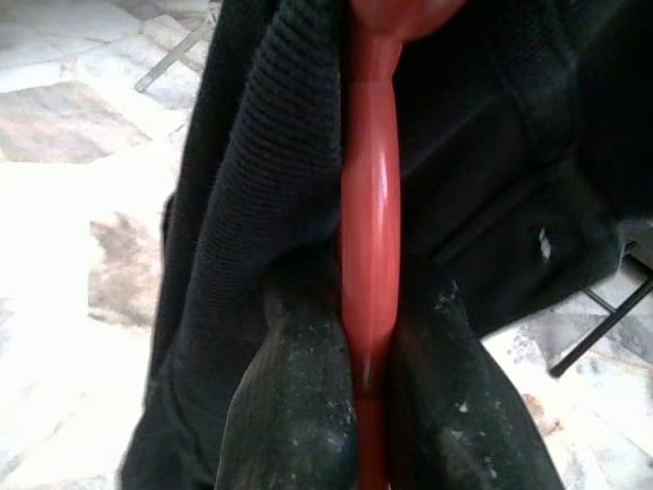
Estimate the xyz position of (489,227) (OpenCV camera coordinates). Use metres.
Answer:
(0.035, -0.004, 0.104)

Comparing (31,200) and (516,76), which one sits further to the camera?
(31,200)

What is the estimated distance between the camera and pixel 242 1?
2.88 inches

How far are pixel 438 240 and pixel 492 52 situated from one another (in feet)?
0.142

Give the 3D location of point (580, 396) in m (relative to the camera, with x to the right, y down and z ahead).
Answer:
(0.581, 0.347, 1.079)

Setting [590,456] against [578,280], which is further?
[590,456]

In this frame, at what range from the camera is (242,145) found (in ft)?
0.242

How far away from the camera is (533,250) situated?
105 millimetres

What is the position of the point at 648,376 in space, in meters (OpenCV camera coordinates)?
(0.810, 0.331, 1.190)

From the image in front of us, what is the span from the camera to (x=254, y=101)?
2.71 inches

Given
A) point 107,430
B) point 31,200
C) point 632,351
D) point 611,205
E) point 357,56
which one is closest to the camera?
point 357,56

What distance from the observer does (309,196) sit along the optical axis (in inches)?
3.03

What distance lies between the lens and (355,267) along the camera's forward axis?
69 mm

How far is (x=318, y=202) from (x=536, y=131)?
42 millimetres

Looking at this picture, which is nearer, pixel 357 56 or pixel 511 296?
pixel 357 56

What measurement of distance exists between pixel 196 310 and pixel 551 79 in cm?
8.3

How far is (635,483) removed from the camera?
0.989m

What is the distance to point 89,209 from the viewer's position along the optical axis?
3.124 ft

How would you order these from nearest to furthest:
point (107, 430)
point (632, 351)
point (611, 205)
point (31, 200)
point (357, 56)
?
1. point (357, 56)
2. point (611, 205)
3. point (107, 430)
4. point (31, 200)
5. point (632, 351)

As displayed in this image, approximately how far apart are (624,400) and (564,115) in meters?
1.283

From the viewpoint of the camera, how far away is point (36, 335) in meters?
0.793

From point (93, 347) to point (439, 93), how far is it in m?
0.863

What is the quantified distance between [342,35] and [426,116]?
0.086 feet
